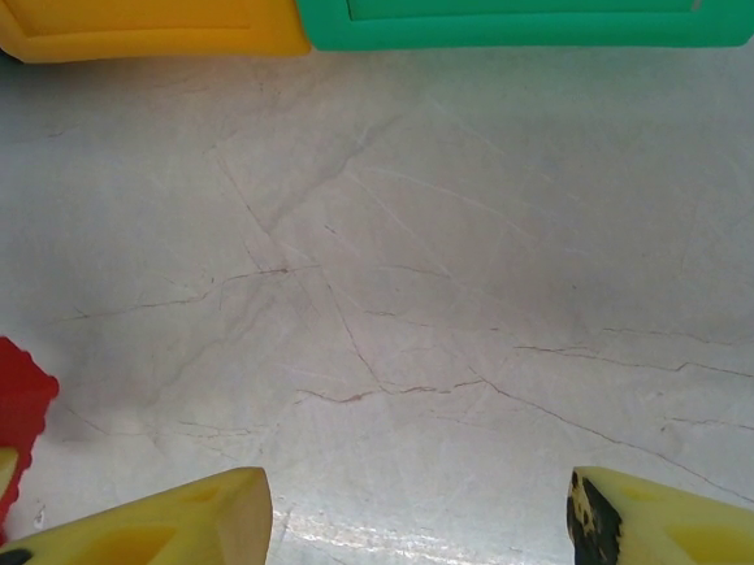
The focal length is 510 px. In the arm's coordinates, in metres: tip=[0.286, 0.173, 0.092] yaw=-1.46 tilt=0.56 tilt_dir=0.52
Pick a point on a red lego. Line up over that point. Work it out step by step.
Red lego: pixel (27, 390)
Going straight down, the gripper lands at: (476, 418)
Error right in the picture: about -0.161 m
Error up in the picture: about 0.010 m
Picture right, in the arm's axes = (cos(yaw), sin(yaw)) = (cos(-1.46), sin(-1.46)) = (0.111, -0.994)
Picture up, in the arm's axes = (-sin(yaw), cos(yaw)) = (0.994, 0.111)
Move = error right * picture right + error up * picture up = -0.161 * (0.111, -0.994) + 0.010 * (0.994, 0.111) = (-0.008, 0.161) m
Target = tip + move = (0.286, 0.173) + (-0.008, 0.161) = (0.278, 0.334) m
Distance to move = sqrt((-0.008)^2 + 0.161^2) = 0.161 m
Lined up before the move (within 0.02 m)? 0.161 >= 0.02, so no
